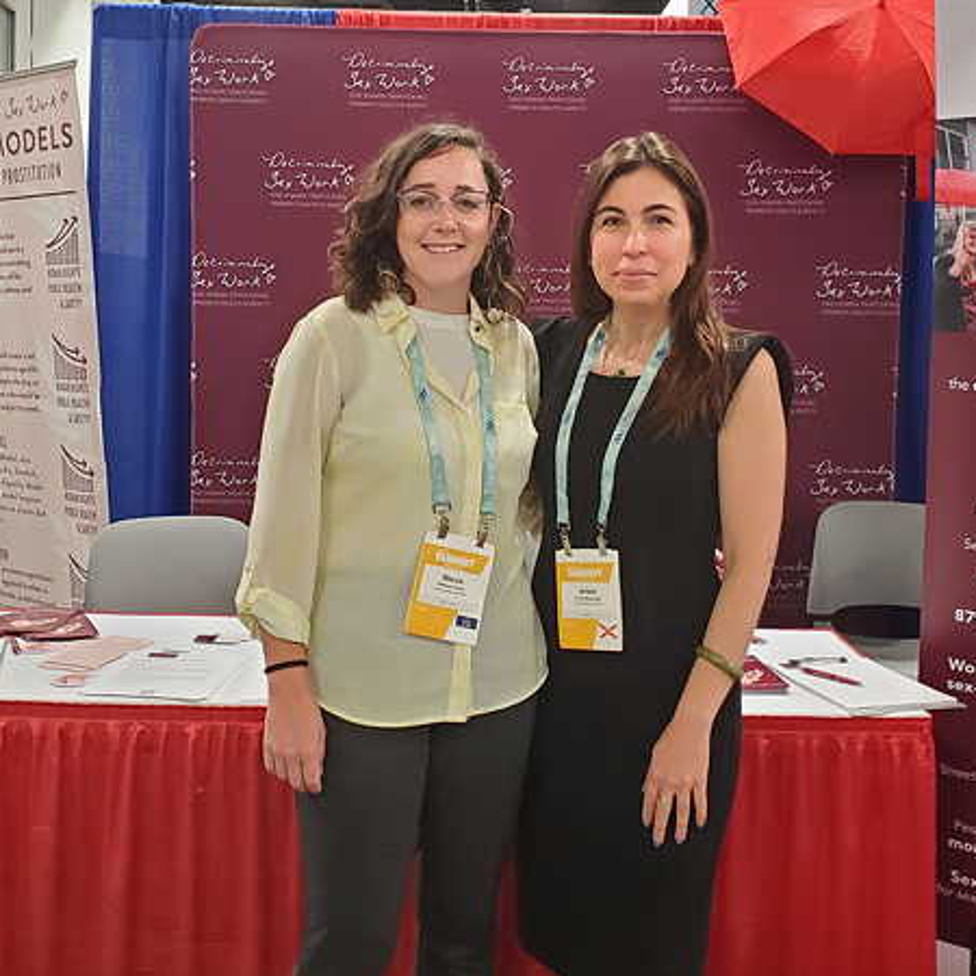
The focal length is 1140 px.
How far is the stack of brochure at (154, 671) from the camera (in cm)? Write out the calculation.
Endpoints: (89, 677), (237, 677)
Real span ≈ 26.6 cm
Span in the image = 237 - 89 = 148 px
Distance from the camera = focal length × real span / span in the image = 1140 × 26.6 / 148 = 204.9 cm
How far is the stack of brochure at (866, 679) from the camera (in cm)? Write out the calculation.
Endpoints: (749, 650), (961, 706)
Real span ≈ 40.6 cm
Span in the image = √((961 - 749)² + (706 - 650)²) = 219 px
Distance from the camera = focal length × real span / span in the image = 1140 × 40.6 / 219 = 211.3 cm
